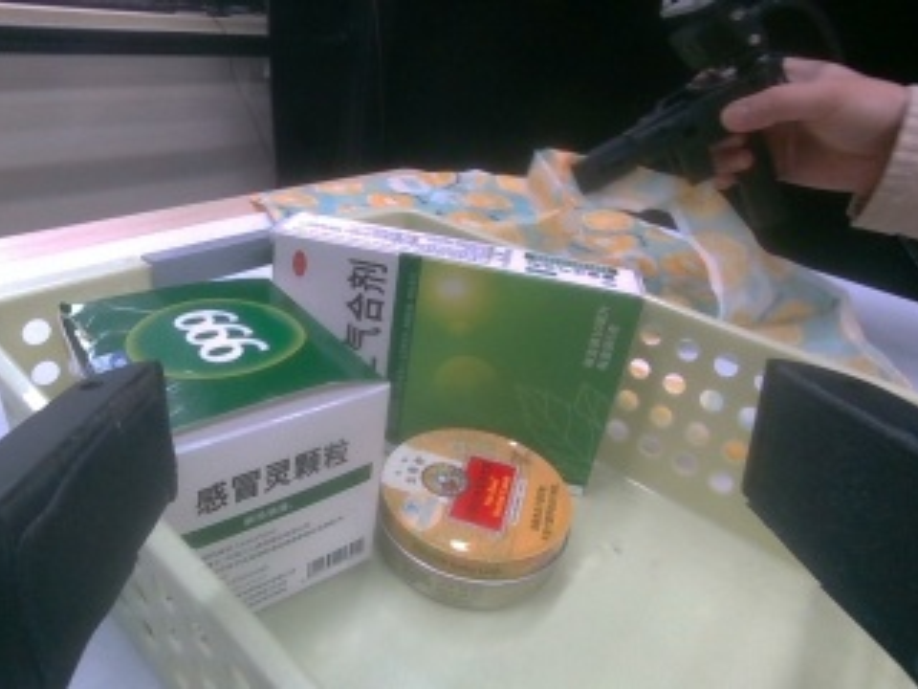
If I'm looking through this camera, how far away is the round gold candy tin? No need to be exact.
~220 mm
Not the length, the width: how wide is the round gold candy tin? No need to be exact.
~65 mm
